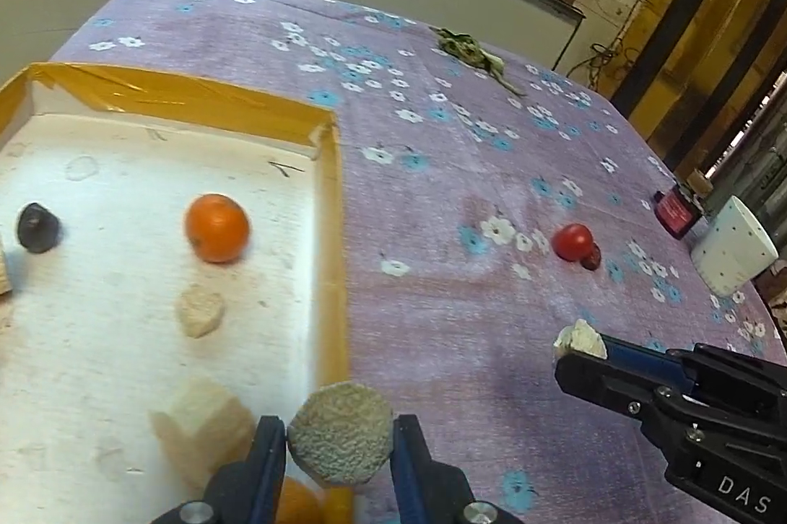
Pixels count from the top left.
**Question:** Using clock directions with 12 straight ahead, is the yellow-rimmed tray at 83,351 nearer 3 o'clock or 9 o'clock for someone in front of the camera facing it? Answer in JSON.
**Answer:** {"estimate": "3 o'clock"}

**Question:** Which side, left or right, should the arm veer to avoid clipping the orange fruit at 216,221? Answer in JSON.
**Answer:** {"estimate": "right"}

